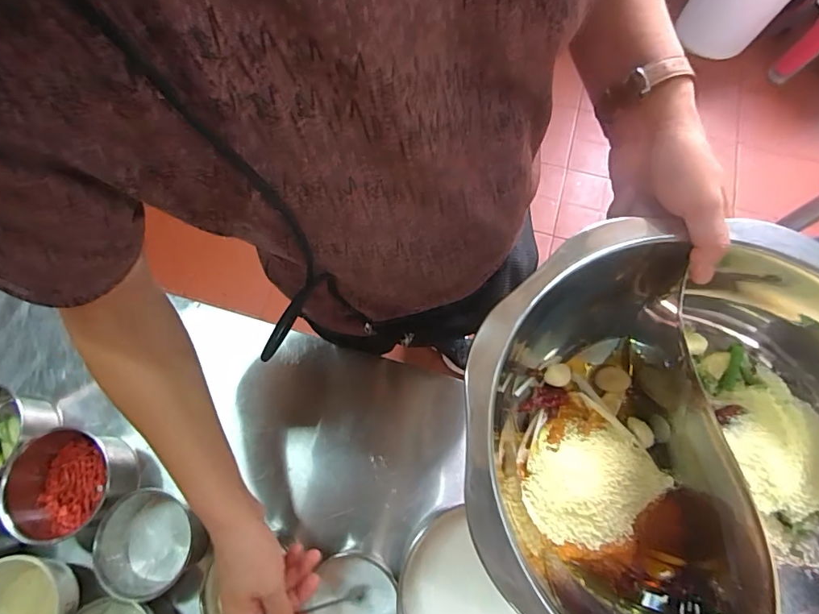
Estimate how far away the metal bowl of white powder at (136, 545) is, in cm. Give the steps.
Edge pixels: (141, 489), (141, 603)
Actual span ≈ 14.8 cm
Apparent span = 603 − 489 = 114 px
Focal length ≈ 450 px
Distance = focal length × actual span / apparent span = 450 × 14.8 / 114 = 58.4 cm
